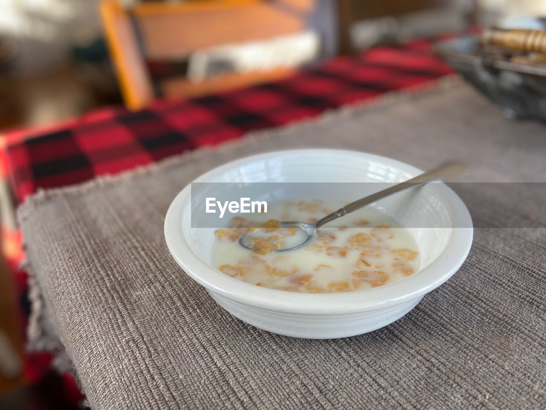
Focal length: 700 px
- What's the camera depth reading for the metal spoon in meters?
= 0.452
